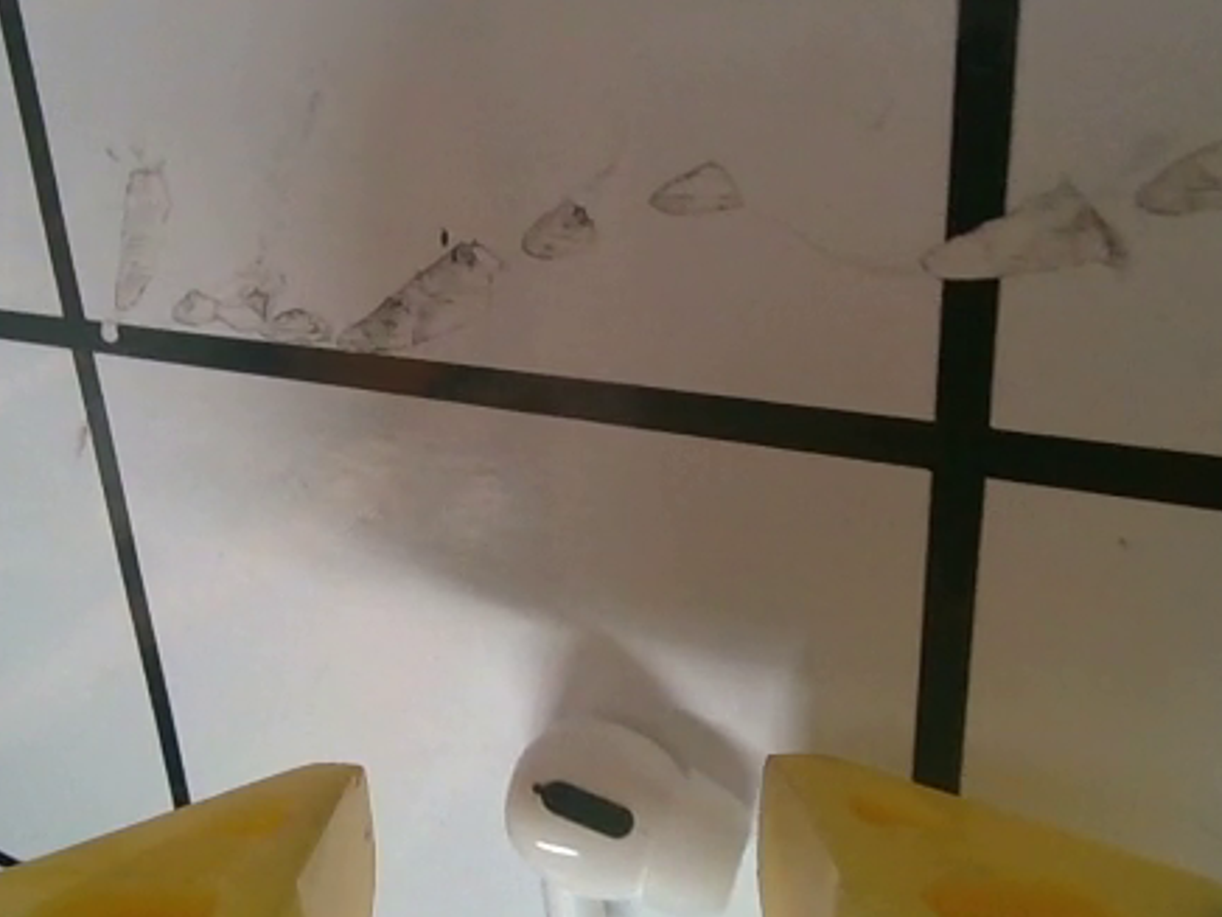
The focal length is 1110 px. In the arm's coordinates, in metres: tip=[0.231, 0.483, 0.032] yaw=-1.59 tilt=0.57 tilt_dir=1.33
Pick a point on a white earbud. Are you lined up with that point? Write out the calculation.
White earbud: pixel (606, 814)
Spot straight below the gripper: (630, 741)
Error right in the image ≈ -0.001 m
Error up in the image ≈ -0.006 m
Image right, in the arm's axes = (cos(yaw), sin(yaw)) = (cos(-1.59), sin(-1.59)) = (-0.019, -1.000)
Image up, in the arm's axes = (-sin(yaw), cos(yaw)) = (1.000, -0.019)
Move = error right × image right + error up × image up = -0.001 × (-0.019, -1.000) + (-0.006) × (1.000, -0.019) = (-0.006, 0.001) m
New position = tip + move = (0.231, 0.483) + (-0.006, 0.001) = (0.225, 0.484) m
Distance to move = √((-0.006)² + 0.001²) = 0.006 m
Lined up (within 0.02 m)? 0.006 < 0.02, so yes
